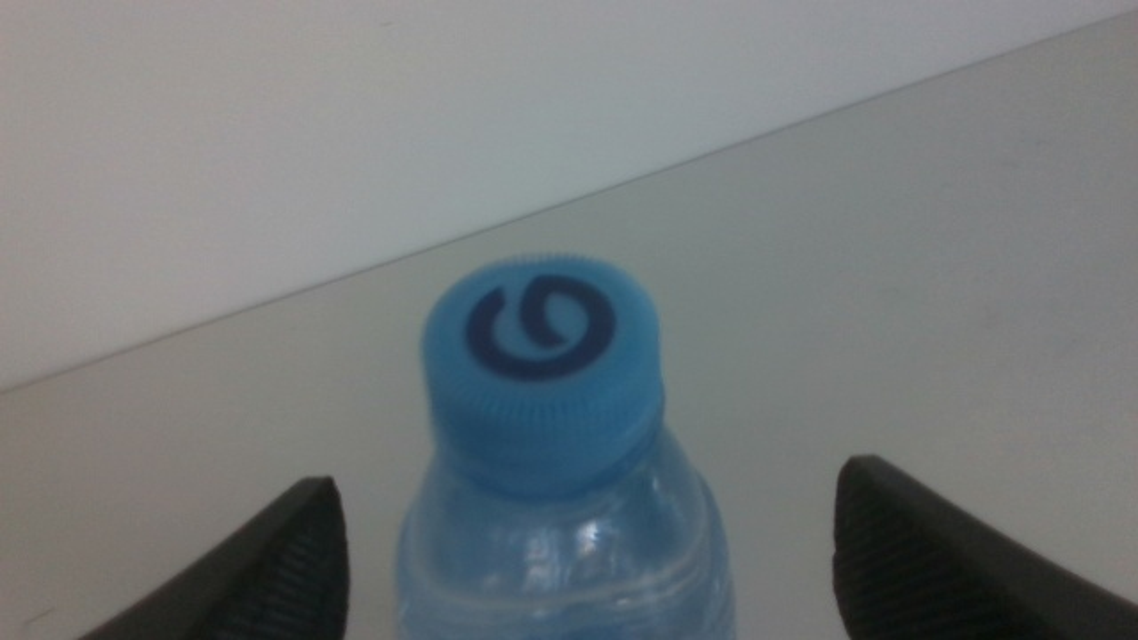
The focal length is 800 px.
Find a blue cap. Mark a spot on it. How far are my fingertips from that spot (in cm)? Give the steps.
Where the fingertips would meet: at (602, 517), depth ≈ 11.9 cm
Blue cap: at (543, 335), depth ≈ 34.2 cm
Forward = object depth - fingertip depth = 34.2 - 11.9 = 22.3 cm
Right of the fingertips ≈ -1.8 cm
Down from the fingertips ≈ -2.4 cm
Straight-line distance = sqrt(forward^2 + right^2 + down^2) = sqrt(22.3^2 + (-1.8)^2 + (-2.4)^2) = 22.5 cm
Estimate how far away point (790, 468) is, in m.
0.284
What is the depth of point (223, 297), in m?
0.357
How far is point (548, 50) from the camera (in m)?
0.350
